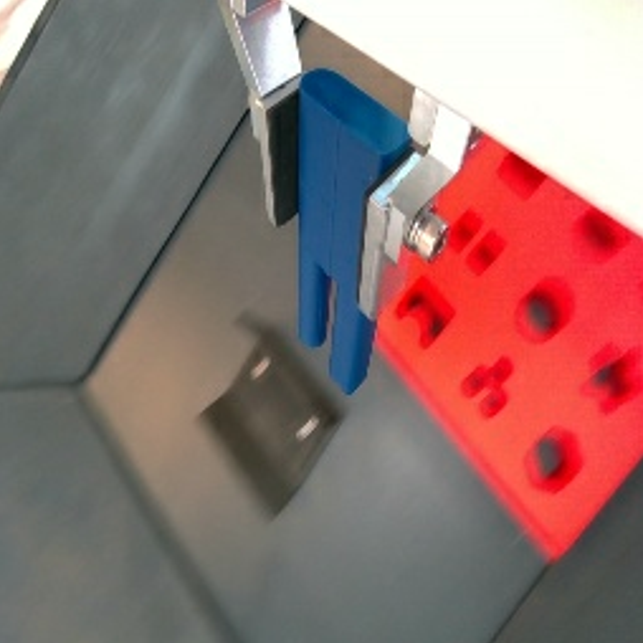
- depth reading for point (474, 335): 359 millimetres
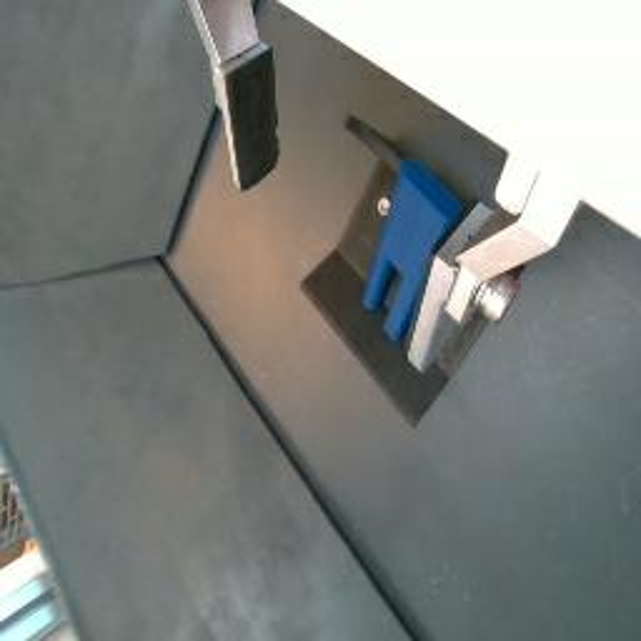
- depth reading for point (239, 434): 379 millimetres
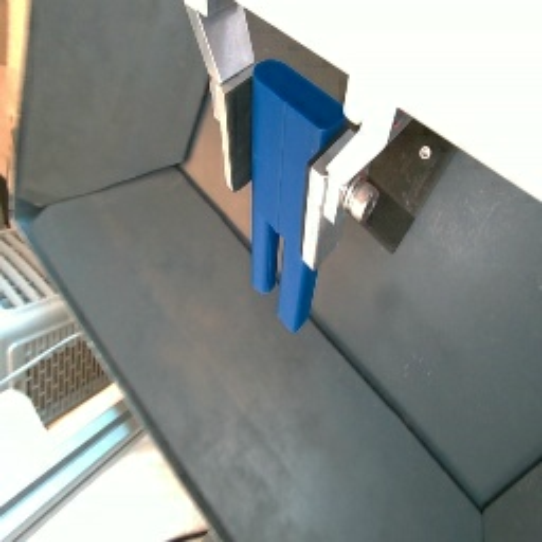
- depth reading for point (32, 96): 413 millimetres
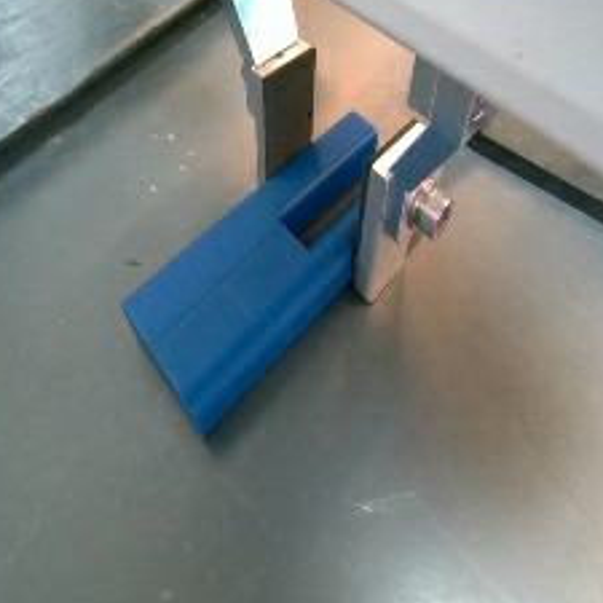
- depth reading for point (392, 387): 125 millimetres
